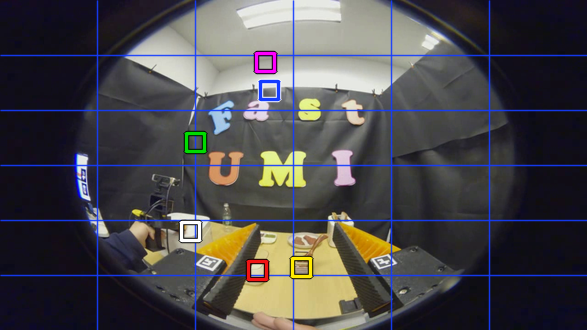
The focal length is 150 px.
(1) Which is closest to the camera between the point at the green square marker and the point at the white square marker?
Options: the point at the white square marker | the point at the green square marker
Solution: the point at the white square marker
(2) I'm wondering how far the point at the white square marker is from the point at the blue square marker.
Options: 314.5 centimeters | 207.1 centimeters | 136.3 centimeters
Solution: 136.3 centimeters
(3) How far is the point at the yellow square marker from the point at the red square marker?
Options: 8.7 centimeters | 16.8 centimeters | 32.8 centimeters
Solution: 16.8 centimeters
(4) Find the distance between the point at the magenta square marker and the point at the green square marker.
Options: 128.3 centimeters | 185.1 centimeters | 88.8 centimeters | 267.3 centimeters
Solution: 185.1 centimeters
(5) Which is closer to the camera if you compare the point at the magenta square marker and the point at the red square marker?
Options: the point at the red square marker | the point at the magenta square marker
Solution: the point at the red square marker
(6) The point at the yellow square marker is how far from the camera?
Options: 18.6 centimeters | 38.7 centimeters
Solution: 38.7 centimeters
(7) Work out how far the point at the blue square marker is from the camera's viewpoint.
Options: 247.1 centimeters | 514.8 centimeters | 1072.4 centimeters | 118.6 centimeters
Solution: 118.6 centimeters
